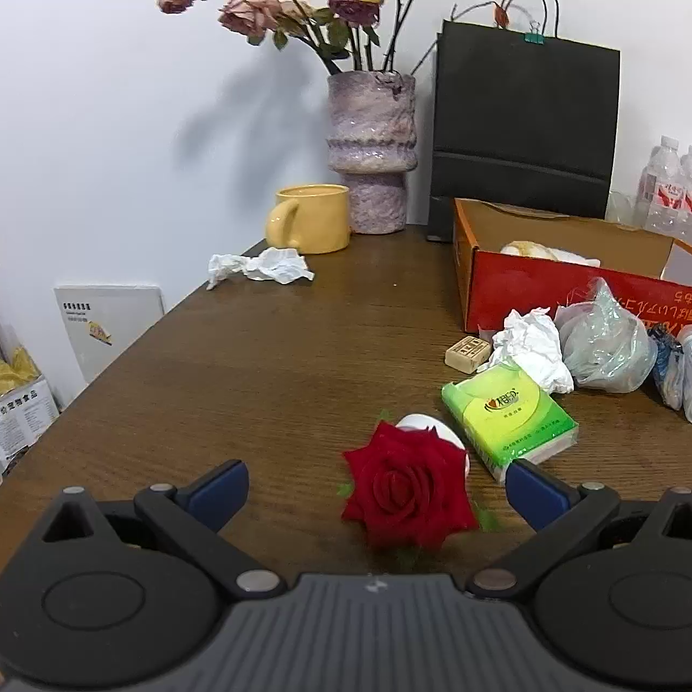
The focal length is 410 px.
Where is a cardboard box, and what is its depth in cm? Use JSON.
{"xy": [643, 255], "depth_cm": 46.5}
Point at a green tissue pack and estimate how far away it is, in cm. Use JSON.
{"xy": [508, 416], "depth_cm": 20.4}
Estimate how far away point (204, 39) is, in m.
0.515
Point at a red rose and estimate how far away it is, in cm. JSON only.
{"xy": [408, 497], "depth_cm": 15.0}
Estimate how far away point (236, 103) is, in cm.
58.5
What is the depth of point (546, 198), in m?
0.497
